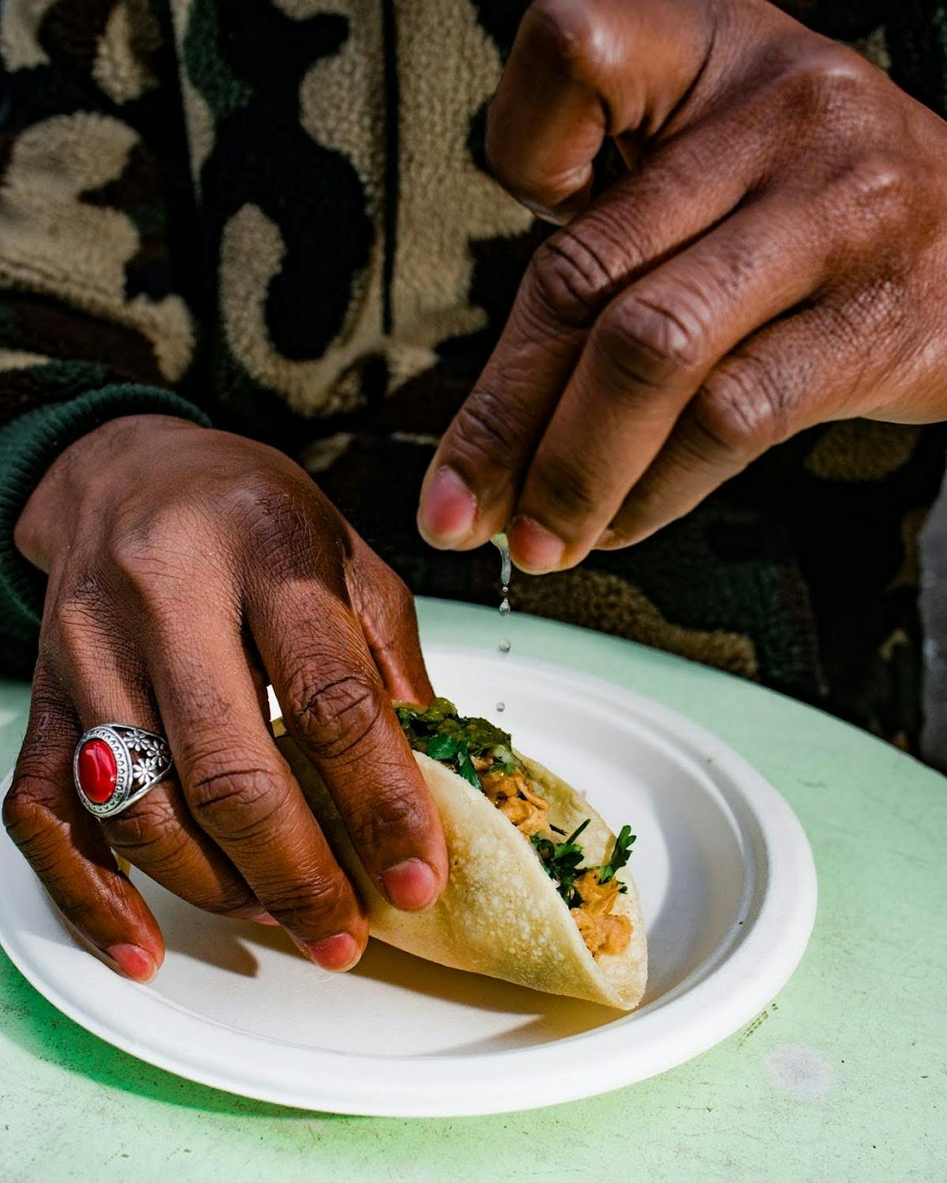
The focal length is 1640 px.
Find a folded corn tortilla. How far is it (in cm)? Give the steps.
Location: (497, 891)
Opposite edges: (281, 749), (646, 976)
Span in pixels = sqrt((646 - 281)**2 + (976 - 749)**2) = 430 px
Physical span ~ 11.0 cm
Distance = focal length * physical span / span in pixels = 1640 * 11.0 / 430 = 42.0 cm
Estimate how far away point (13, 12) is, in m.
0.606
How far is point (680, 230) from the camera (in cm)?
35.5
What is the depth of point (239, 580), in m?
0.408
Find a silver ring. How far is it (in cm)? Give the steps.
Location: (118, 766)
Opposite edges: (77, 792), (163, 738)
Span in pixels = sqrt((163 - 77)**2 + (792 - 738)**2) = 102 px
Physical span ~ 2.4 cm
Distance = focal length * physical span / span in pixels = 1640 * 2.4 / 102 = 38.6 cm
